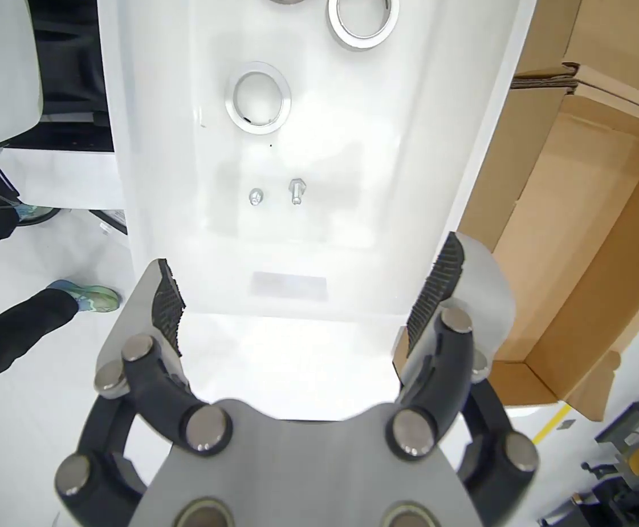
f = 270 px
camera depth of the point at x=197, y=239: 26 cm.
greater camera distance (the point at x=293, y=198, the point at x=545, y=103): The point at x=293, y=198.
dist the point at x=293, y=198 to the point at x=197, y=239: 10 cm.
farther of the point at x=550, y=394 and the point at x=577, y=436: The point at x=577, y=436.
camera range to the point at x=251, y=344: 34 cm.
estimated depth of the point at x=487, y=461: 7 cm.
